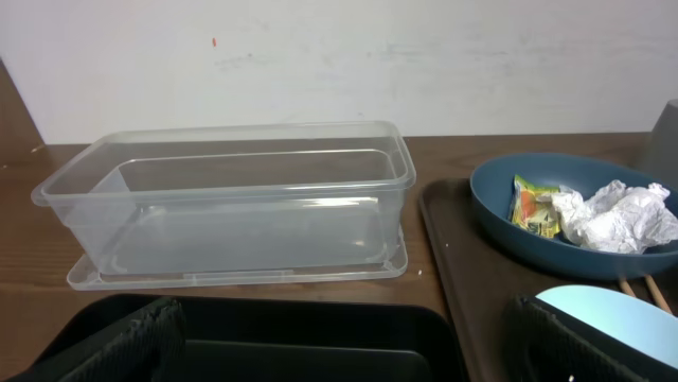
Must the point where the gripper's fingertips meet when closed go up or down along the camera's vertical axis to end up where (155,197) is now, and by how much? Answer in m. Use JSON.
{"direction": "up", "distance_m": 0.029}

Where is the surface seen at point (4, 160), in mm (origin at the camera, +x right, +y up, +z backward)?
(-535, 49, -540)

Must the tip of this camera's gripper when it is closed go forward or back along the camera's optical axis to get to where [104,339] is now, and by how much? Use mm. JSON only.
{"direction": "back", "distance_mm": 28}

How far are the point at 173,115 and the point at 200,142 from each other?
250 millimetres

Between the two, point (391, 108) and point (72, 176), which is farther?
point (391, 108)

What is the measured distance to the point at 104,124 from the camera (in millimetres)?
588

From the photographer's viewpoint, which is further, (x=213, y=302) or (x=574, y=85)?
(x=574, y=85)

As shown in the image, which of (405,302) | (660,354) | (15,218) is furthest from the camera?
(15,218)

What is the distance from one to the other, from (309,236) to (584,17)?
53.4 cm

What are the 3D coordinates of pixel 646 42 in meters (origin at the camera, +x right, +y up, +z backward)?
(0.476, 0.232, -0.533)

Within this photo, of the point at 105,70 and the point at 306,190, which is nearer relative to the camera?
the point at 306,190

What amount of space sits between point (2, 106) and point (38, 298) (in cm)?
41.0

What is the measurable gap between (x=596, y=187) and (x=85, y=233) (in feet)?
1.730

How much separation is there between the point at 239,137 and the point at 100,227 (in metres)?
0.158

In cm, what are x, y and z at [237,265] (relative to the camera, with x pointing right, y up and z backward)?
(-10.0, -7.1, -33.0)

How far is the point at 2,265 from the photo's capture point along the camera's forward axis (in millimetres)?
351

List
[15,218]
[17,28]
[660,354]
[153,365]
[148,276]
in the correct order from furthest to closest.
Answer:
[17,28] > [15,218] > [148,276] > [660,354] > [153,365]

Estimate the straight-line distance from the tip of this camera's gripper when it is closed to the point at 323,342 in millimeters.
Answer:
185

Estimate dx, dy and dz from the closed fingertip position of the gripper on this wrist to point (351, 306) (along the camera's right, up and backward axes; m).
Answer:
(0.008, -0.048, -0.152)

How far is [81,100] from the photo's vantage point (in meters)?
0.565

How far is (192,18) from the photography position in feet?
1.658

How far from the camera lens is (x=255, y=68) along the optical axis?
0.543 metres

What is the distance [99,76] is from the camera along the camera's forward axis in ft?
1.792

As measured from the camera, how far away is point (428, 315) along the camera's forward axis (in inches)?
9.48

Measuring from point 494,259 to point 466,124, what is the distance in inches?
12.73

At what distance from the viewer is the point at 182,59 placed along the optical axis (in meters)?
0.535

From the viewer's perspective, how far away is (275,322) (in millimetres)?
257
